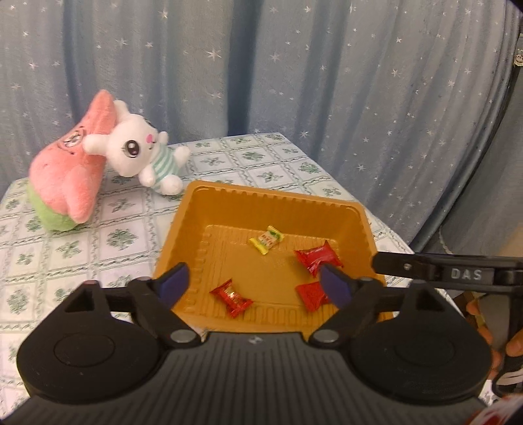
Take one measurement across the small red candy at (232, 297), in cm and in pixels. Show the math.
True size ≈ 4.3 cm
Edges: (221, 285), (244, 311)
Size in the image = √((244 - 221)² + (311 - 285)²) = 35 px
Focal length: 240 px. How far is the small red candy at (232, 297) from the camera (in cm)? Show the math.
Distance from the camera = focal length × true size / size in the image = 240 × 4.3 / 35 = 29.5 cm
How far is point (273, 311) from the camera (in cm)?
29.1
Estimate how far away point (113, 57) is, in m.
0.464
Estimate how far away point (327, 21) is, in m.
0.533
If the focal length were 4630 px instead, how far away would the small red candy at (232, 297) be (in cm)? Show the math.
Distance from the camera = focal length × true size / size in the image = 4630 × 4.3 / 35 = 568.8 cm
